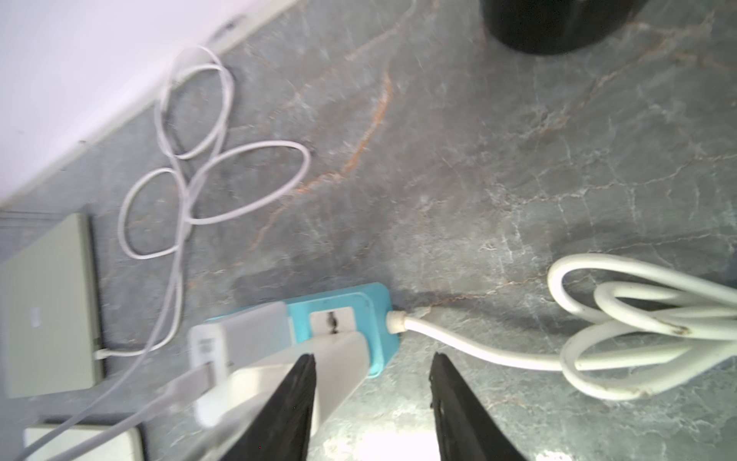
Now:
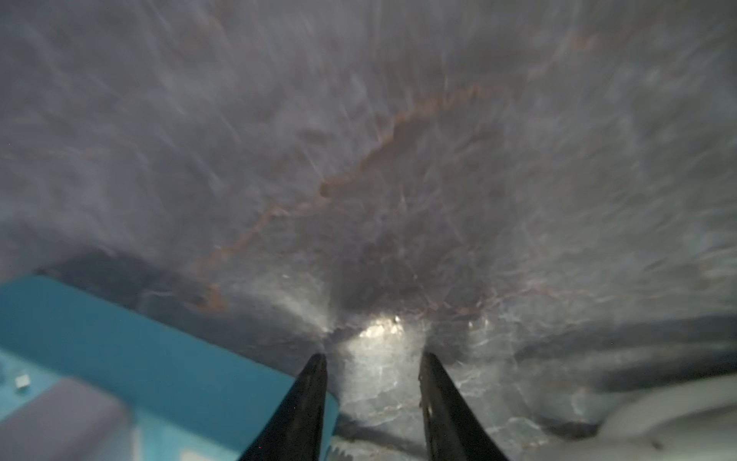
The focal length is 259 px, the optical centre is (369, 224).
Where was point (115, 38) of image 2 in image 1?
[318, 262]
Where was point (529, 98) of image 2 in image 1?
[491, 303]
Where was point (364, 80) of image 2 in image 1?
[418, 288]
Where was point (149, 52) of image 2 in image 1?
[330, 268]
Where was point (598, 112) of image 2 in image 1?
[523, 313]
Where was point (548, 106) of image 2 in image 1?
[500, 308]
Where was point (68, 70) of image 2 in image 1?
[296, 271]
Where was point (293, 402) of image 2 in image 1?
on the gripper
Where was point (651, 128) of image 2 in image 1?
[550, 322]
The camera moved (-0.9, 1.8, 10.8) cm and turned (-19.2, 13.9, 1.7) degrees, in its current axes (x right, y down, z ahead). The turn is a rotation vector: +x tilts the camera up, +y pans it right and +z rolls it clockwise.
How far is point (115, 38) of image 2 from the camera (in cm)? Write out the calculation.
In image 1: (318, 262)
Lens distortion: small, but non-square pixels can throw off triangulation
Depth by eye ≈ 8.2 cm
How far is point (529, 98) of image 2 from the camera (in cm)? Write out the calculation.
In image 1: (491, 303)
Lens distortion: small, but non-square pixels can throw off triangulation
Depth by eye ≈ 6.9 cm
